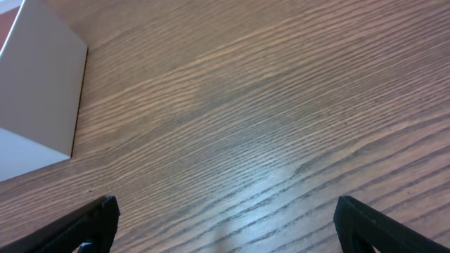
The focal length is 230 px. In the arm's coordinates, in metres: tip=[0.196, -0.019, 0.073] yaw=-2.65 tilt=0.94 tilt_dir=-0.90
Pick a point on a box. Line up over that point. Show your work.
Box: pixel (44, 50)
Going straight down, the gripper lands at: (250, 226)
Offset right in the image: about -0.216 m
Offset up in the image: about 0.179 m
Image right, in the arm's axes = (cos(yaw), sin(yaw)) = (cos(-2.65), sin(-2.65)) = (-0.882, -0.472)
Image up, in the arm's axes = (-sin(yaw), cos(yaw)) = (0.472, -0.882)
Move = offset right * image right + offset up * image up = -0.216 * (-0.882, -0.472) + 0.179 * (0.472, -0.882) = (0.275, -0.056) m
New position = tip + move = (0.196, -0.019) + (0.275, -0.056) = (0.471, -0.075) m
Distance to move = sqrt(0.275^2 + (-0.056)^2) = 0.281 m
Lined up before the move (within 0.02 m)? 0.281 >= 0.02, so no
